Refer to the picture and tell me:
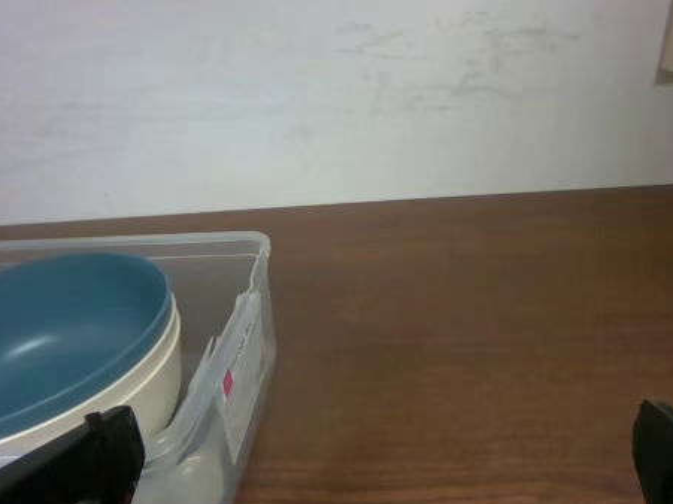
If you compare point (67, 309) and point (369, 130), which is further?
point (369, 130)

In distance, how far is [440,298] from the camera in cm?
42.0

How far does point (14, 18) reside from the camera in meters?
0.558

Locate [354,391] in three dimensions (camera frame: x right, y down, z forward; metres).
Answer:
(0.013, 0.096, 0.334)

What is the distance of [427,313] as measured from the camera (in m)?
0.402

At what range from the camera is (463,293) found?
42.3 centimetres

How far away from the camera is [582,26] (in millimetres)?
500

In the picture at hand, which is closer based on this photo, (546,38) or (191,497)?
(191,497)

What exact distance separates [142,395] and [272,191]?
15.99 inches

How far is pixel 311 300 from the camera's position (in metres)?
0.437

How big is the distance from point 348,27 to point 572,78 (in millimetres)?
259

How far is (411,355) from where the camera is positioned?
36.0 cm

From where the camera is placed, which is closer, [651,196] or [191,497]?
[191,497]

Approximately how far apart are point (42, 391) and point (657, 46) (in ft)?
2.131

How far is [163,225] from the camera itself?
62.0 cm

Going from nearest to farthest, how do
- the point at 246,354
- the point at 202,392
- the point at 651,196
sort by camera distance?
the point at 202,392 → the point at 246,354 → the point at 651,196

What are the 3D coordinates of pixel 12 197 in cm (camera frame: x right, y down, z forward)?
(-42.2, -7.1, 66.5)

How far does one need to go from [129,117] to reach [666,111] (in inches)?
25.17

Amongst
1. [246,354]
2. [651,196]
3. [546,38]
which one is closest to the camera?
[246,354]

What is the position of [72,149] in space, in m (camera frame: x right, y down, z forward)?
(-0.327, -0.127, 0.628)

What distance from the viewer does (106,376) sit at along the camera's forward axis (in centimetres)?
24.7

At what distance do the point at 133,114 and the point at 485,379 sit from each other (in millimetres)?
509

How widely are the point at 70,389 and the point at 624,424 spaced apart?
1.017 feet
